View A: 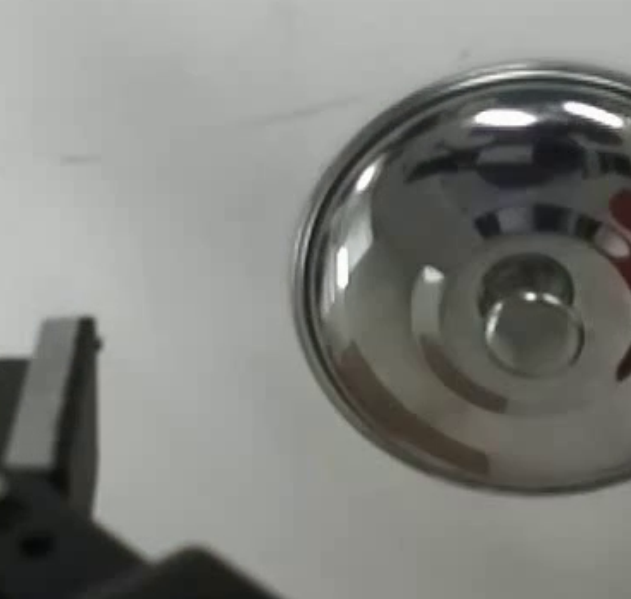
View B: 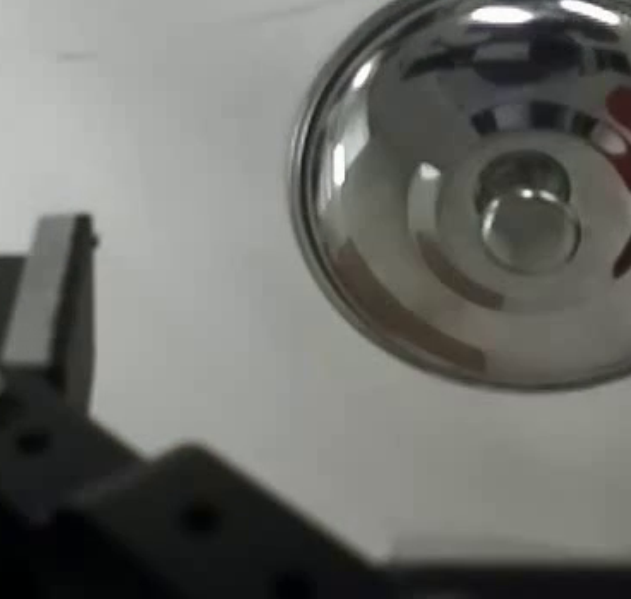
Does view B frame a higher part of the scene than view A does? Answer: no
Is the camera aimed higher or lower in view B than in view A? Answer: lower
